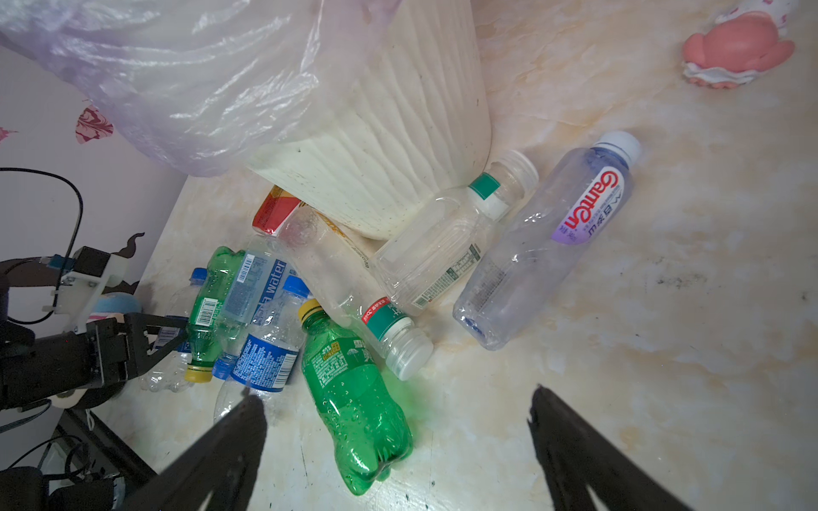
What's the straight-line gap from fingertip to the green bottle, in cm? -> The green bottle is 15.9 centimeters away.
